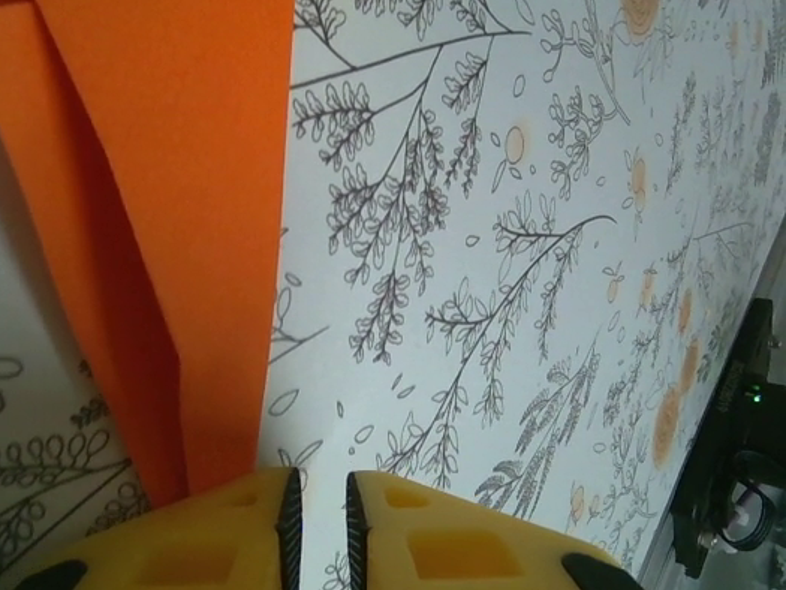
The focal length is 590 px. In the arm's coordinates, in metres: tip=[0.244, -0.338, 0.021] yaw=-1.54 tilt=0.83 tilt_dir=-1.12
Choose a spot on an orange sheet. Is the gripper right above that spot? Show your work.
Orange sheet: at (92, 252)
Spot straight below the gripper: (289, 479)
Error right in the picture ≈ -0.033 m
Error up in the picture ≈ 0.042 m
Picture right, in the arm's axes = (cos(yaw), sin(yaw)) = (cos(-1.54), sin(-1.54)) = (0.031, -1.000)
Picture up, in the arm's axes = (-sin(yaw), cos(yaw)) = (1.000, 0.031)
Move = error right * picture right + error up * picture up = -0.033 * (0.031, -1.000) + 0.042 * (1.000, 0.031) = (0.041, 0.034) m
Goal = tip + move = (0.244, -0.338) + (0.041, 0.034) = (0.285, -0.304) m
Length of the move = sqrt(0.041^2 + 0.034^2) = 0.053 m
Lined up (within 0.02 m)? 0.053 >= 0.02, so no
